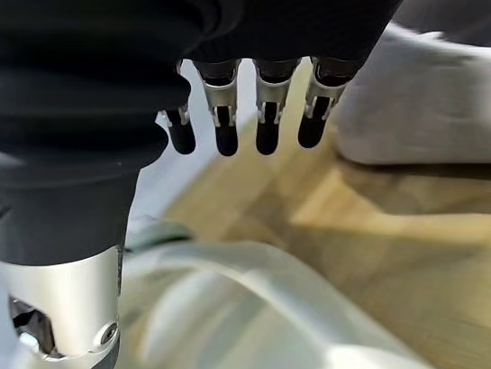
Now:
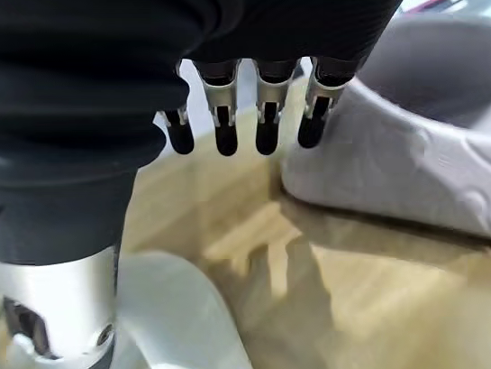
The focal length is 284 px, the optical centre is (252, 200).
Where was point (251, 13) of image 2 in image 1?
on the gripper
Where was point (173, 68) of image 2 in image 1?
on the gripper
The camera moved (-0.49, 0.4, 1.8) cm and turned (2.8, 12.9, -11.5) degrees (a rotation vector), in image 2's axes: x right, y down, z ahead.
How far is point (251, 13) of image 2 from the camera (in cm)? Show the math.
Same point in image 1: it moves with the camera, so can't triangulate
Estimated depth ≈ 6.5 cm
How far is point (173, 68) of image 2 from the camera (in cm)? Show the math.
Same point in image 1: it moves with the camera, so can't triangulate
Estimated depth ≈ 6.0 cm
